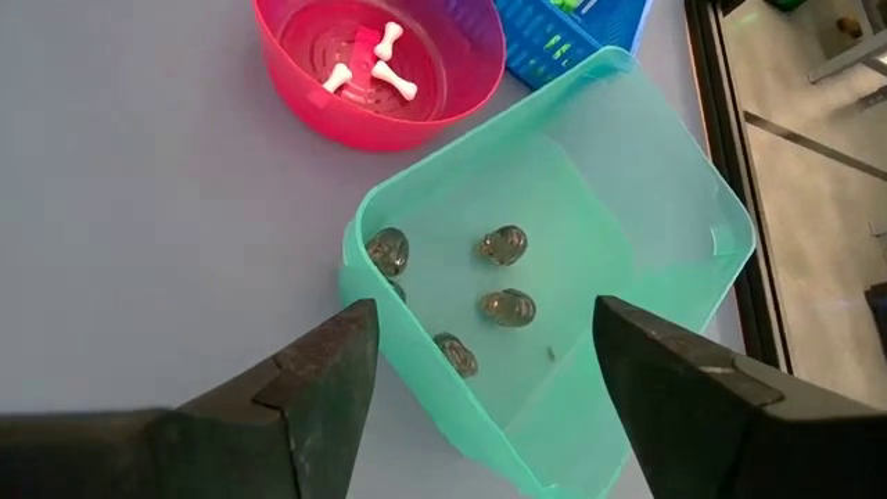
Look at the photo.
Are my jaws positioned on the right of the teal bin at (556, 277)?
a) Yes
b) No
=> b
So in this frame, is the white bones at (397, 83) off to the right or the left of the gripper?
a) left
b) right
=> a
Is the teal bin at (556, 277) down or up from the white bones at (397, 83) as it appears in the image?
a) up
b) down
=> b
